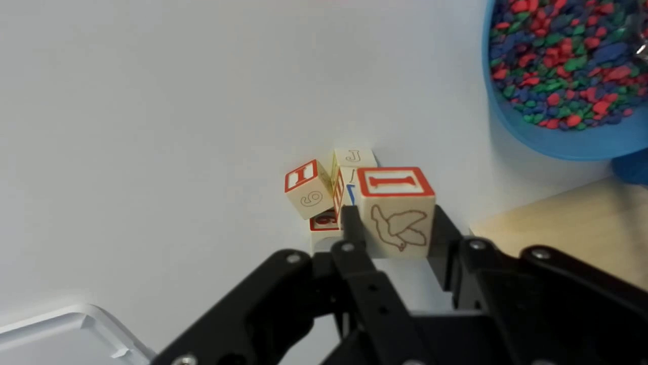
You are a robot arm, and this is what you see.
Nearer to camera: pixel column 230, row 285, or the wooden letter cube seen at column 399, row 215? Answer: the wooden letter cube seen at column 399, row 215
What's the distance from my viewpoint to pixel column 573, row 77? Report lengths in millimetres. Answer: 236 mm
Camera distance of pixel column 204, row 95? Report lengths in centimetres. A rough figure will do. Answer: 26 cm
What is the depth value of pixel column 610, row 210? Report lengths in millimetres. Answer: 322 mm
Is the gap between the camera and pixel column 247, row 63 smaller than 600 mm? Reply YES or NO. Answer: YES
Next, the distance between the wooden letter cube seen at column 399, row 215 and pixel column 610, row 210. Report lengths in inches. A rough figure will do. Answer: 11 in
